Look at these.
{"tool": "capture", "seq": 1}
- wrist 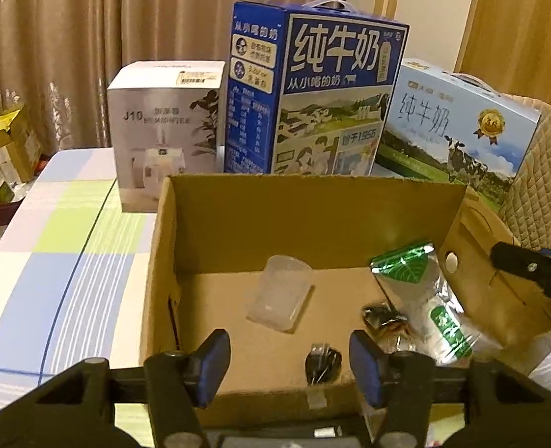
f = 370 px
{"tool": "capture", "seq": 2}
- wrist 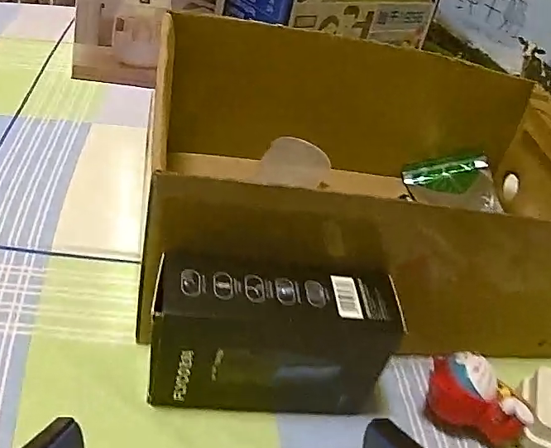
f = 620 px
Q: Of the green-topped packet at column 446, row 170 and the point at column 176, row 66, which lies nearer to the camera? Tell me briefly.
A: The point at column 176, row 66 is closest.
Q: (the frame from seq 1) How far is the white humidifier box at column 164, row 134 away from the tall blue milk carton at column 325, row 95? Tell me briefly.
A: Close to 19.5 centimetres.
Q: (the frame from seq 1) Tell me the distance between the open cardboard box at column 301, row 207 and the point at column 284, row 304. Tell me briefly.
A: roughly 9.8 centimetres
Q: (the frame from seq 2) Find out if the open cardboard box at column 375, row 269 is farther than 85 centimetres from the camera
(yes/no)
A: no
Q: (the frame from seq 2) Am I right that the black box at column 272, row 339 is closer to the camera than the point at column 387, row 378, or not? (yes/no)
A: yes
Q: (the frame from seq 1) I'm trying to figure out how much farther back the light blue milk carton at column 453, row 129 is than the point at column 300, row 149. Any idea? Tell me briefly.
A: 11.3 centimetres.
